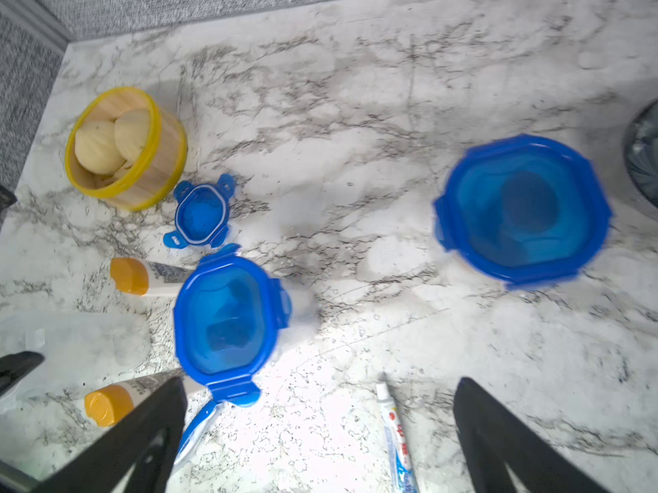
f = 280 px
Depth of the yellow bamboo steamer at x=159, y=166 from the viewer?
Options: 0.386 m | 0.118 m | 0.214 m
0.386 m
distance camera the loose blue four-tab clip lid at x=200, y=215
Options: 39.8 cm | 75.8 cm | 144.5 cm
39.8 cm
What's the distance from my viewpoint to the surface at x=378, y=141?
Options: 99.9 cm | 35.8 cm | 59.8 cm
35.8 cm
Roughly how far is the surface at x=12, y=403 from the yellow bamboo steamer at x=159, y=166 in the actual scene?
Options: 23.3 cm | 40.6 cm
40.6 cm
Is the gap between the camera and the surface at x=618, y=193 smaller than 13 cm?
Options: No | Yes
No
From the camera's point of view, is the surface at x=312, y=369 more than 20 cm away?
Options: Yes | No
Yes
